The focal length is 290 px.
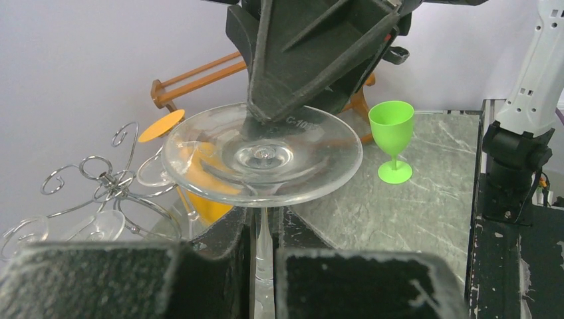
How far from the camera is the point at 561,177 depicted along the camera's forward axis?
53.5 centimetres

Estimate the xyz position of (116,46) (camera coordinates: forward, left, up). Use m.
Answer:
(0.635, 0.370, 0.256)

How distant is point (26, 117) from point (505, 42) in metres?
0.999

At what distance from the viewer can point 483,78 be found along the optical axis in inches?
28.02

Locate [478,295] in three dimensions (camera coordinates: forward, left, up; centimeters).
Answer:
(43.3, -30.1, -20.5)

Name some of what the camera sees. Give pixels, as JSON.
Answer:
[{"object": "wine glass", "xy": [263, 156]}]

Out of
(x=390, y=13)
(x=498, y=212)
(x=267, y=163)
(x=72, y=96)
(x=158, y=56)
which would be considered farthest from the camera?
(x=158, y=56)

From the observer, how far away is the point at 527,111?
429mm

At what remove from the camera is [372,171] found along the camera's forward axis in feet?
2.239

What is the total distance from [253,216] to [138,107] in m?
0.698

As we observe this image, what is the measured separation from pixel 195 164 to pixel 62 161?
64.3cm

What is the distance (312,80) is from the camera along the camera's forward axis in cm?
11.6

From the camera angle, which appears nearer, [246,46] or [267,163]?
[267,163]

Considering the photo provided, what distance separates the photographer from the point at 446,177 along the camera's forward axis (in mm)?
609

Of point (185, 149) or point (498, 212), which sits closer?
point (185, 149)

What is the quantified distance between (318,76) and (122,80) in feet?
2.221

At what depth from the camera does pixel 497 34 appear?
0.635 m

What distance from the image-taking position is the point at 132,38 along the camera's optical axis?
0.662 metres
